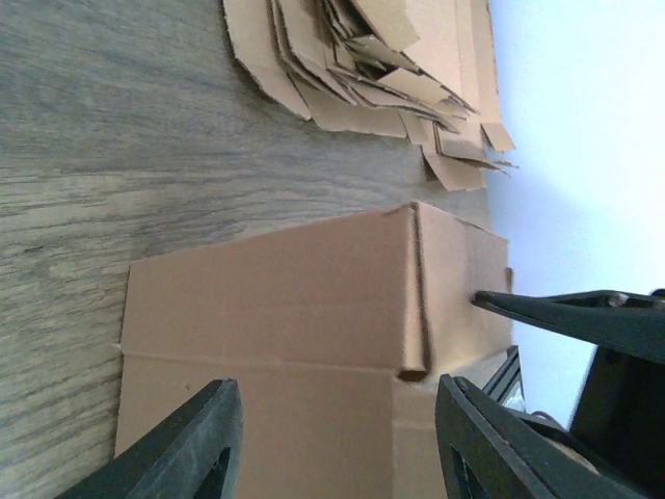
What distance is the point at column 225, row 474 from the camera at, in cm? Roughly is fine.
9 cm.
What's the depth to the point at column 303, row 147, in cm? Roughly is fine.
36 cm.
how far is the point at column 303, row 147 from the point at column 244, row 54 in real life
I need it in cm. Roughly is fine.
9 cm.
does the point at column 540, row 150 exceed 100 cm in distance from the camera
Nope.
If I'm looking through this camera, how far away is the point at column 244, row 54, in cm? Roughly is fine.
31 cm.
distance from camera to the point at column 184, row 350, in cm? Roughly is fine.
17 cm.
